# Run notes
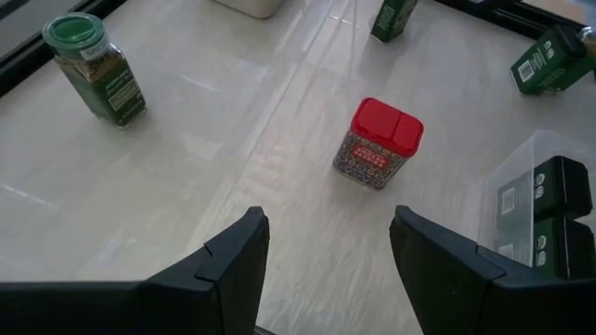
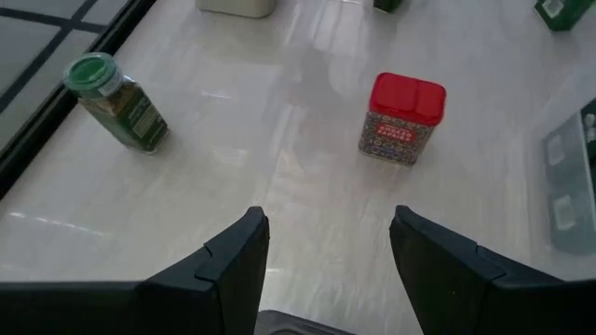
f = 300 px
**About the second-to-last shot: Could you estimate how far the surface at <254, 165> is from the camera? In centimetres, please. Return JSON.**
{"estimate_cm": 33.2}

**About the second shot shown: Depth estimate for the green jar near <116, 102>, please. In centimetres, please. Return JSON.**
{"estimate_cm": 28.9}

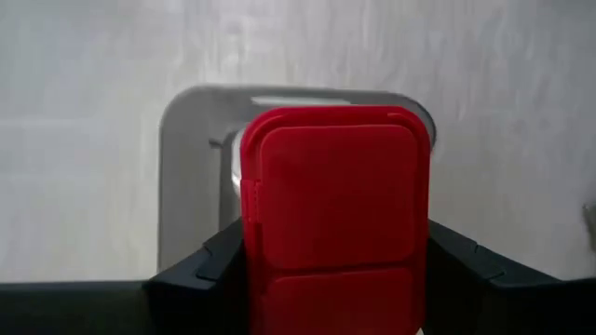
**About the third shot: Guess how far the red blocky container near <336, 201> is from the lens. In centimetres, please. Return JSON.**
{"estimate_cm": 7.1}

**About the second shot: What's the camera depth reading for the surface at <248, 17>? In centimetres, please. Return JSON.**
{"estimate_cm": 44.4}

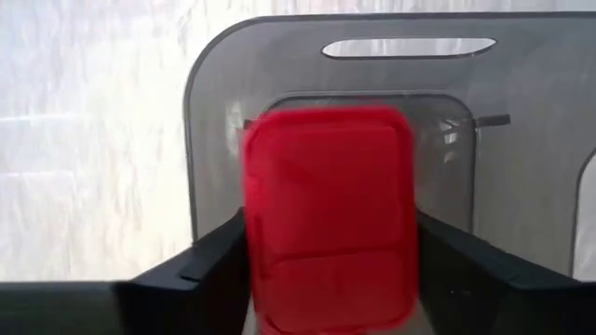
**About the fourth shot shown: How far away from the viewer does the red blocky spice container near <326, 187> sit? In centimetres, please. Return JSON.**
{"estimate_cm": 8.3}

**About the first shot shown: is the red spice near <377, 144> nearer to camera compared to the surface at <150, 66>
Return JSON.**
{"estimate": true}

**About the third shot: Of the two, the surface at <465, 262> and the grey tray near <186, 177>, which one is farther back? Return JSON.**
{"estimate": "grey tray near <186, 177>"}

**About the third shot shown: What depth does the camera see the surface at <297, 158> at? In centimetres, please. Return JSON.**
{"estimate_cm": 6.9}

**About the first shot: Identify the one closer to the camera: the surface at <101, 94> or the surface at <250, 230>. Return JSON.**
{"estimate": "surface at <250, 230>"}

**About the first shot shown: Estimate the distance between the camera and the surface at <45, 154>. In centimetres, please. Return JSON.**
{"estimate_cm": 30.4}

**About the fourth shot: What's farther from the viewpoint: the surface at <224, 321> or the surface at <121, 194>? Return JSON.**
{"estimate": "surface at <121, 194>"}

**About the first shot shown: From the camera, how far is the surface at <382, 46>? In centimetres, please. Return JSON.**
{"estimate_cm": 46.0}

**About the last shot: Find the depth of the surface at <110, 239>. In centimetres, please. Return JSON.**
{"estimate_cm": 17.3}

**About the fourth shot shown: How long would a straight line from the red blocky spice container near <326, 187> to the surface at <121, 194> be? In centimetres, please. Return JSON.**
{"estimate_cm": 14.0}

